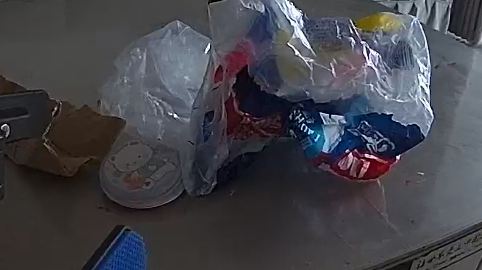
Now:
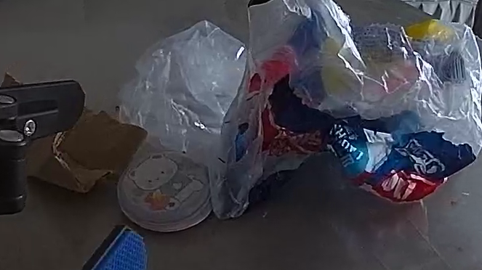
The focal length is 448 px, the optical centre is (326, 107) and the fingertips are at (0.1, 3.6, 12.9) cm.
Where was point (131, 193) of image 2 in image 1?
[111, 175]
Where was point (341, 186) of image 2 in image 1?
[304, 169]
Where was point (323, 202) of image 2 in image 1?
[286, 182]
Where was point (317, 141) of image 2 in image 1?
[277, 125]
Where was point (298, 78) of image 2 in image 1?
[255, 66]
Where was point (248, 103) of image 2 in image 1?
[214, 92]
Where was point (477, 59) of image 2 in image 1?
[424, 47]
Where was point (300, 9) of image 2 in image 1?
[254, 5]
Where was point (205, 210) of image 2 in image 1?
[177, 189]
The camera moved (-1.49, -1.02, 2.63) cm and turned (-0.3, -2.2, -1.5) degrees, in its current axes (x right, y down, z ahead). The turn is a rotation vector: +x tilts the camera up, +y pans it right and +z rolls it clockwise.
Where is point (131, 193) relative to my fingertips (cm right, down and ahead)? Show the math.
In image 1: (111, 175)
Lens distortion: large, but it mostly cancels out here
Without the rotation = (111, 175) rotated by (0.3, 2.2, 1.5) degrees = (130, 166)
Disparity in y = 166 - 193 = -27 px
Pixels from centre = 166 - 107 = 59 px
Depth = (focal length · move down - pixels from centre · move ahead) / disparity = (448 · (-1.02) - 59 · 2.63) / (-27) = (-456.96 - 155.17) / (-27) = -612.13 / (-27) = 22.7 cm
Right of the camera ≈ -10.8 cm
Down from the camera ≈ 4.7 cm
Offset = (right, down, depth) - fingertips = (-10.8, 4.7, 22.7) - (0.1, 3.6, 12.9) = (-10.9, 1.1, 9.8) cm
Between the fingers? no
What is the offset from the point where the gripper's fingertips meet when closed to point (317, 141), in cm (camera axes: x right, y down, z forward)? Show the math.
In image 1: (277, 125)
Lens distortion: small
Without the rotation = (277, 125) rotated by (0.3, 2.2, 1.5) degrees = (294, 122)
Disparity in x = 294 - 317 = -23 px
Pixels from centre = 294 - 326 = -32 px
Depth = (focal length · move right - pixels from centre · move ahead) / disparity = (448 · (-1.49) - (-32) · 2.63) / (-23) = (-667.52 - (-84.16)) / (-23) = -583.36 / (-23) = 25.4 cm
Right of the camera = (x - centre x) · depth / focal length = (317 - 326) · 25.4 / 448 = -0.5 cm
Down from the camera = (y - centre y) · depth / focal length = (141 - 107) · 25.4 / 448 = 1.9 cm
Offset = (right, down, depth) - fingertips = (-0.5, 1.9, 25.4) - (0.1, 3.6, 12.9) = (-0.6, -1.7, 12.5) cm
Between the fingers? no
